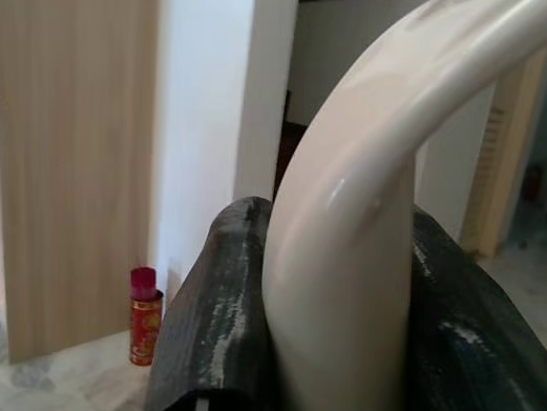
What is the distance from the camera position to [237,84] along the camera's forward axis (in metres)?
1.06

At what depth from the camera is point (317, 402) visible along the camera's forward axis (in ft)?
0.21

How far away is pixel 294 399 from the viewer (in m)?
0.07

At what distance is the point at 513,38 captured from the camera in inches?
3.01

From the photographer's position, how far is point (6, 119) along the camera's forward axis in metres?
1.07

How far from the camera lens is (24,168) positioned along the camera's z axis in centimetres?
112.7

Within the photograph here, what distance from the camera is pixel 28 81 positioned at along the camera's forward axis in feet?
3.52

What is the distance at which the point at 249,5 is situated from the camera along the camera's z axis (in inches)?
39.20
